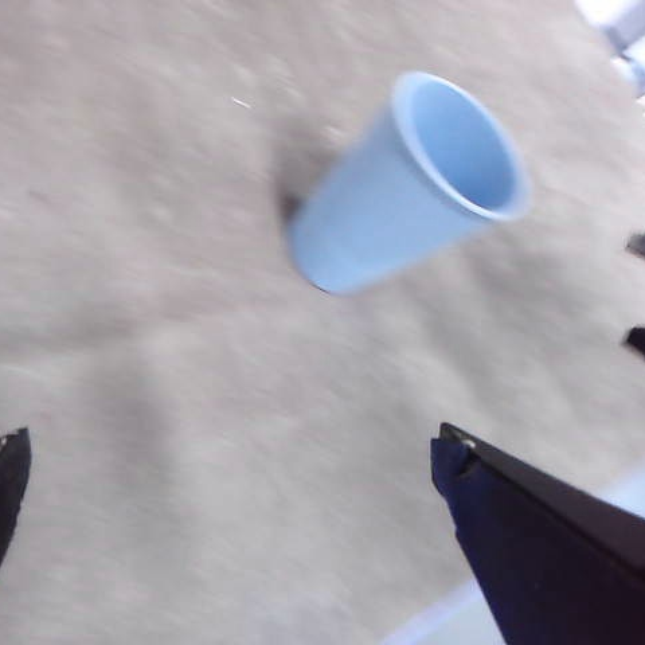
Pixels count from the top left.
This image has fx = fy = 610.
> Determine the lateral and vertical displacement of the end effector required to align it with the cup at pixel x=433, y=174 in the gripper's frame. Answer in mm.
86 millimetres to the right, 40 millimetres up
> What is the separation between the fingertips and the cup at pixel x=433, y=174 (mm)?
Approx. 180 millimetres
